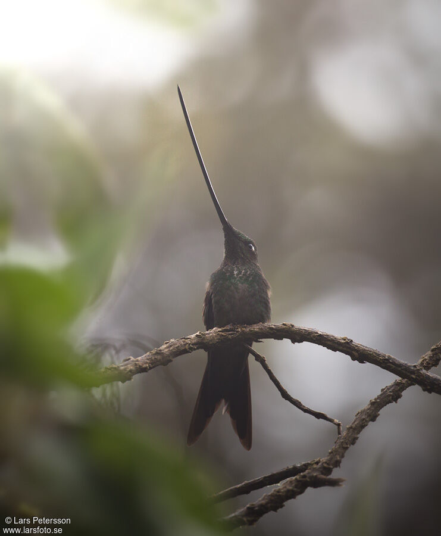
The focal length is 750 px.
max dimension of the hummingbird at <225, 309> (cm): 21.5
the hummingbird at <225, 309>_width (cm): 3.8
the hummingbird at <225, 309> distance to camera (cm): 44.1
